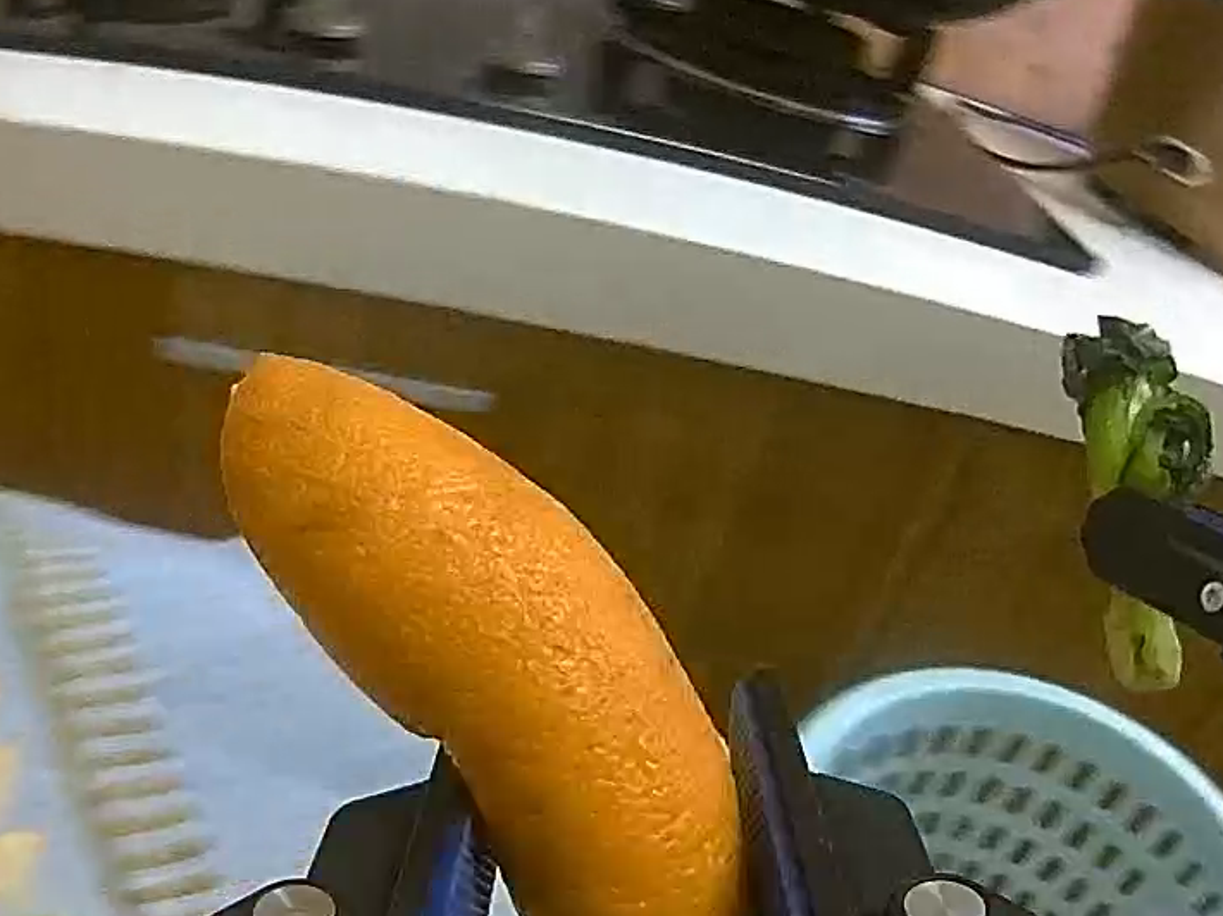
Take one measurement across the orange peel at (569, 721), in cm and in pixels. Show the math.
Physical size ≈ 2.4 cm
Edges: (470, 792), (672, 648)
Size in the image = √((672 − 470)² + (792 − 648)²) = 248 px
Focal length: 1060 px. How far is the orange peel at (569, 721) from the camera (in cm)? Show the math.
Depth = focal length × physical size ÷ size in the image = 1060 × 2.4 ÷ 248 = 10.3 cm
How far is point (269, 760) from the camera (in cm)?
28.8
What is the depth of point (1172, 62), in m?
0.62
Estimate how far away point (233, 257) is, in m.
0.39
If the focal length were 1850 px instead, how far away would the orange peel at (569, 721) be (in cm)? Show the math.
Depth = focal length × physical size ÷ size in the image = 1850 × 2.4 ÷ 248 = 17.9 cm
